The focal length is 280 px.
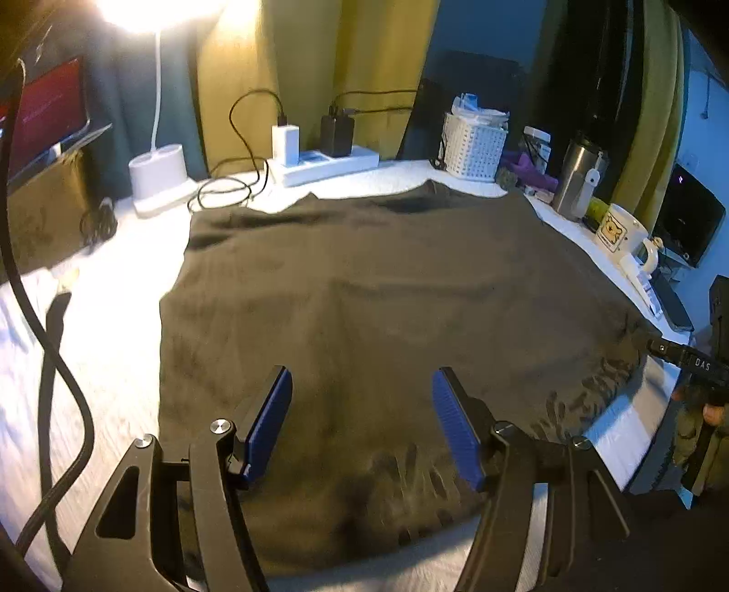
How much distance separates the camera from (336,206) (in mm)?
311

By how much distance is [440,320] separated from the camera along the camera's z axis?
0.21 metres

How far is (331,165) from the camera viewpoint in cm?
38.9

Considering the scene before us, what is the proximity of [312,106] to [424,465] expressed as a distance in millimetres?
474

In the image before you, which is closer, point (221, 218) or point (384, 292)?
point (384, 292)

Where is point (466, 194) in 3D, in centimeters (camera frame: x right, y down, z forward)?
(16.0, -16.4, 38.9)

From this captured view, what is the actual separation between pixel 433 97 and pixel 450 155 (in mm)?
118

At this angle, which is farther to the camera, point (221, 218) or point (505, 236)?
point (505, 236)

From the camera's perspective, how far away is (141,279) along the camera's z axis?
0.21 m

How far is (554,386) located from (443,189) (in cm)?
30.5

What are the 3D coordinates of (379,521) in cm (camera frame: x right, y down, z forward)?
(0.8, 11.0, 10.7)

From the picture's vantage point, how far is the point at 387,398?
164mm

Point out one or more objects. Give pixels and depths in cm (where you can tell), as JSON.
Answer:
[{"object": "thick black cable", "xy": [50, 355]}, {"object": "dark olive T-shirt", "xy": [387, 296], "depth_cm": 22.3}, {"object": "power strip", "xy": [328, 164], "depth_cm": 38.4}, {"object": "white basket", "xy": [474, 146], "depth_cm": 40.8}, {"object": "steel tumbler", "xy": [579, 182], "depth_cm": 35.2}, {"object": "white textured table cover", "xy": [114, 364]}]

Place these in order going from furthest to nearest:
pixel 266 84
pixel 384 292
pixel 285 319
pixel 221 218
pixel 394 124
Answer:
pixel 394 124 → pixel 266 84 → pixel 221 218 → pixel 384 292 → pixel 285 319

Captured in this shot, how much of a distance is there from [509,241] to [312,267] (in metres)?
0.24

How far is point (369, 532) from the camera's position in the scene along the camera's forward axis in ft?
0.34

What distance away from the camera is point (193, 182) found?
13.47 inches

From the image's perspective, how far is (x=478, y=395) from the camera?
0.17m
